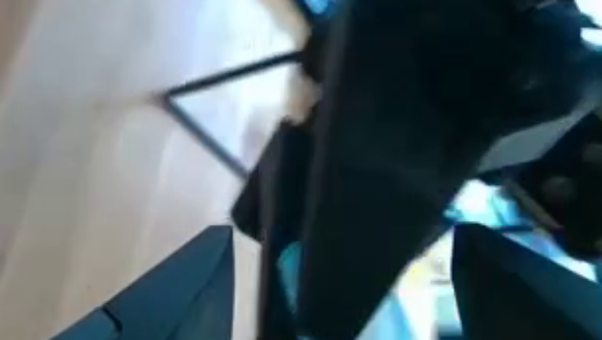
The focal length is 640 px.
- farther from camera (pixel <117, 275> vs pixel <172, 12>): pixel <172, 12>
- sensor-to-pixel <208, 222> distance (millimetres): 520
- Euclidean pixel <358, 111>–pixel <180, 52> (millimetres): 427
